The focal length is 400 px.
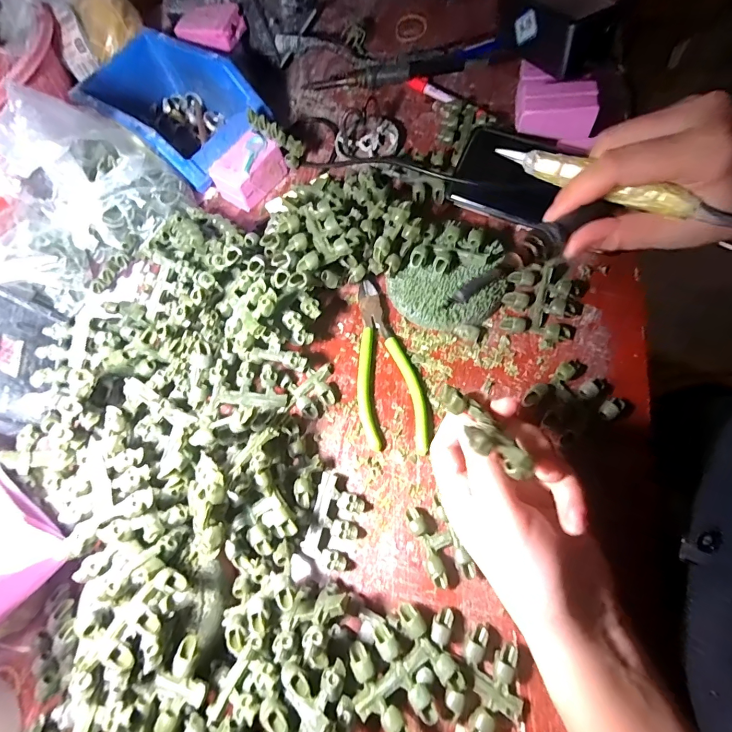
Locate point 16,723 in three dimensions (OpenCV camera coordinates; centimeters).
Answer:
(-24.5, 25.1, 28.3)

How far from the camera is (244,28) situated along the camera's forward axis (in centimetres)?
45.8

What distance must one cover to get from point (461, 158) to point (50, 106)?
370 mm

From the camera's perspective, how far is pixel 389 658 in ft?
0.825

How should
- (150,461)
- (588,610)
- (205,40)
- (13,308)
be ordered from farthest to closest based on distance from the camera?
(205,40)
(13,308)
(150,461)
(588,610)

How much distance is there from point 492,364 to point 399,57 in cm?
41.2

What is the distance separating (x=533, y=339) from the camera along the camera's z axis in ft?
1.113

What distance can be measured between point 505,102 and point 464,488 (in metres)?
0.432

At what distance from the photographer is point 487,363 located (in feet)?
1.111

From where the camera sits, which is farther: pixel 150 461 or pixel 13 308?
pixel 13 308

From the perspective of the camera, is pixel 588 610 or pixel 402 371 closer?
pixel 588 610

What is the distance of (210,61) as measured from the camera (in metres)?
0.426

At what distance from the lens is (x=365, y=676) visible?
0.806ft

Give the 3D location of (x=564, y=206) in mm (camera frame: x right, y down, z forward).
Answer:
(121, -97, 246)

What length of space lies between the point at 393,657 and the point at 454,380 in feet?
0.652

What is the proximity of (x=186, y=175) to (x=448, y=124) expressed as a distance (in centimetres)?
28.0

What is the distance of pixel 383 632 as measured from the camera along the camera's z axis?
261mm

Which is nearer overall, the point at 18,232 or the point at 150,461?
the point at 150,461

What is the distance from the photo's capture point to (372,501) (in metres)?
0.311

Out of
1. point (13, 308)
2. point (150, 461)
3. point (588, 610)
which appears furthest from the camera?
point (13, 308)

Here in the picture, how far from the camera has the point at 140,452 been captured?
11.81 inches

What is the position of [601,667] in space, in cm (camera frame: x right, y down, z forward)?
(11.3, 14.4, 19.3)

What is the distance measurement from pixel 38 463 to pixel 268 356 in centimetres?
20.1
